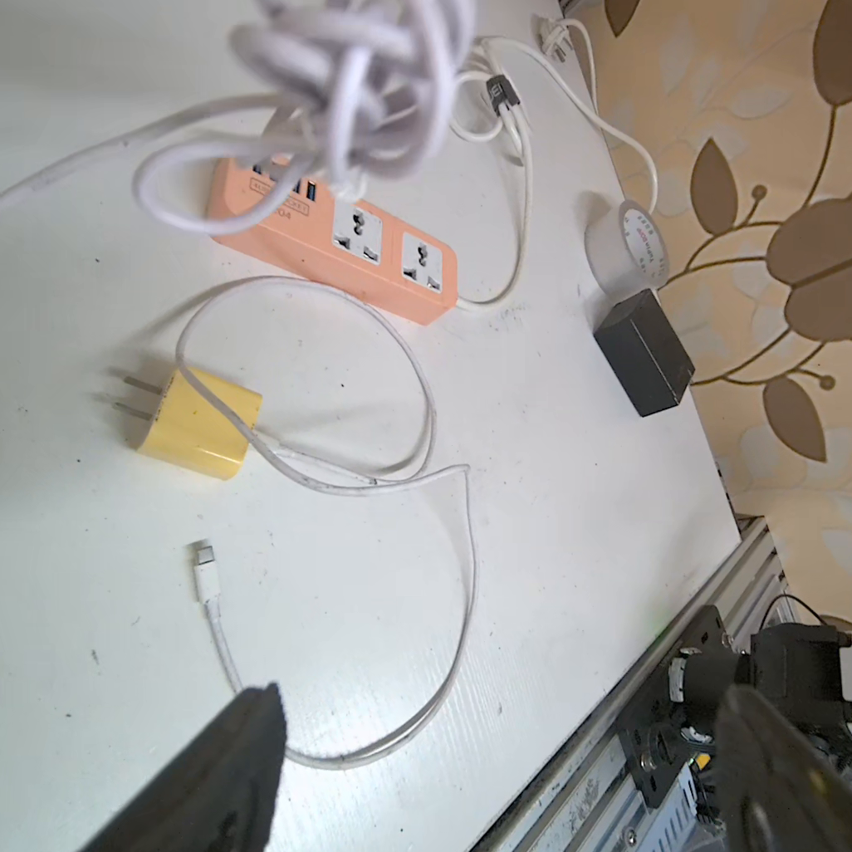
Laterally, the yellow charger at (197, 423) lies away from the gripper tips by 14.0 cm to the left.
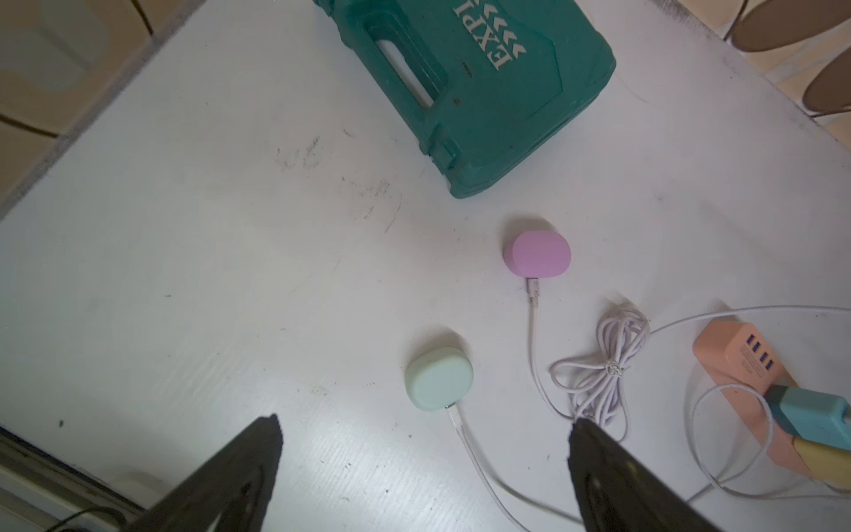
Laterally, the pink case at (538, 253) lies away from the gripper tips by 10.5 cm to the right.
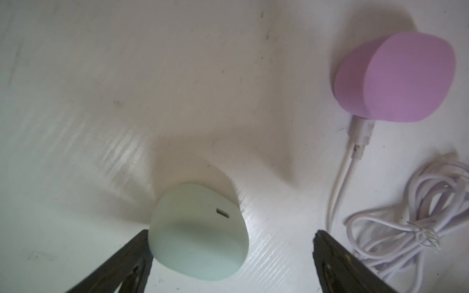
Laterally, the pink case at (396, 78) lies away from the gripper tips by 8.1 cm to the right.
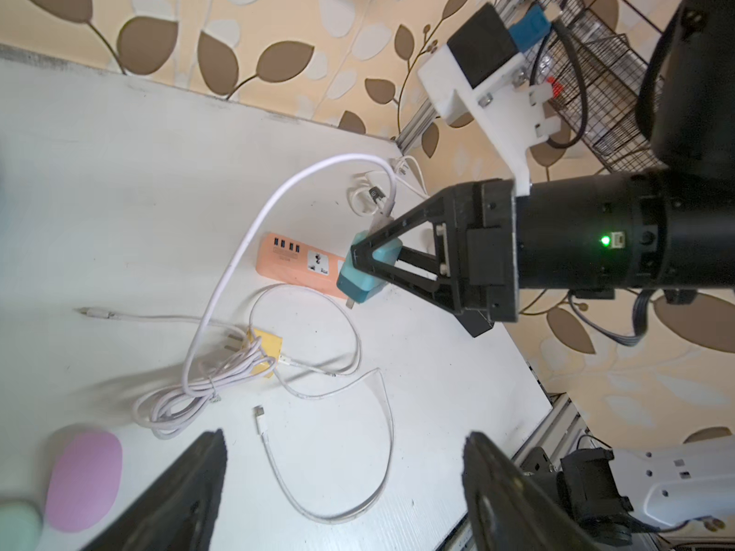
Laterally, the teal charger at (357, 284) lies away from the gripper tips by 1.0 cm to the right.
